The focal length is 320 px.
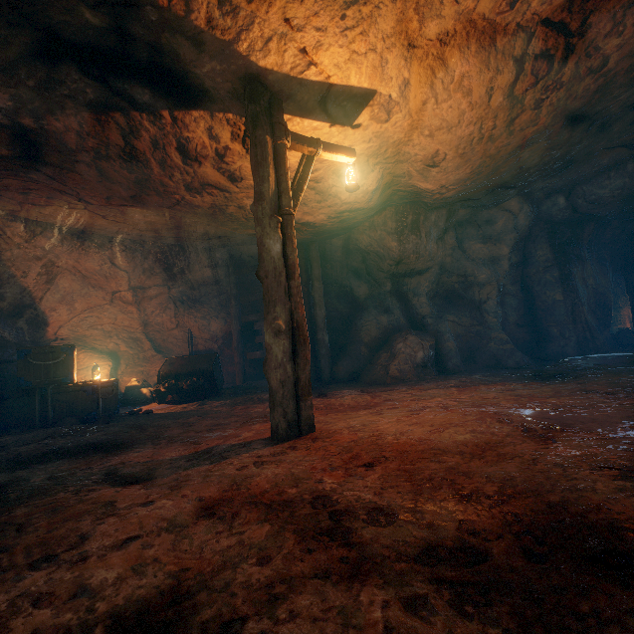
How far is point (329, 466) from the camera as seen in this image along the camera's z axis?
9.28ft

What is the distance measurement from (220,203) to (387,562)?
6917 mm

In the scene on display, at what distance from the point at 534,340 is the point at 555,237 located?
350 centimetres

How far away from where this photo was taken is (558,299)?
10328mm

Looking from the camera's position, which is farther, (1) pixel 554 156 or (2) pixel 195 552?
(1) pixel 554 156

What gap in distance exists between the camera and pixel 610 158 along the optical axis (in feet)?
27.3

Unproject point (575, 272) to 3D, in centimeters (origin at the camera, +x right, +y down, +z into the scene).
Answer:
(865, -150, 1067)

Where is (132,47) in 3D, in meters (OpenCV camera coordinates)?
(-2.32, -3.39, 4.01)

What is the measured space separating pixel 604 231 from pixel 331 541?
14.8 metres

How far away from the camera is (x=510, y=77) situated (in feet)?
16.3

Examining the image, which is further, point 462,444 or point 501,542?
point 462,444

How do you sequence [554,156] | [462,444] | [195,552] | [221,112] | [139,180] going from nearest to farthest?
[195,552] < [462,444] < [221,112] < [139,180] < [554,156]

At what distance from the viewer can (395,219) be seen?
9173 millimetres

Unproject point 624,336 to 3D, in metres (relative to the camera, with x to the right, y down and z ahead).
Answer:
(11.83, 0.77, 12.27)

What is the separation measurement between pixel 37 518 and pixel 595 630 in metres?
3.02

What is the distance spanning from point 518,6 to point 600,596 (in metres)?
6.16

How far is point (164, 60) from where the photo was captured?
4.16m

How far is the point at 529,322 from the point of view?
1123cm

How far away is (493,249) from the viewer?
10468 mm

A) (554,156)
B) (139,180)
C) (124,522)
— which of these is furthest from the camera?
(554,156)

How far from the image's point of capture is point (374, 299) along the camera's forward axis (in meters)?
11.0

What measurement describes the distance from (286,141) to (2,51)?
3.35 metres

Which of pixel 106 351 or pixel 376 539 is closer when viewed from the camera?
pixel 376 539
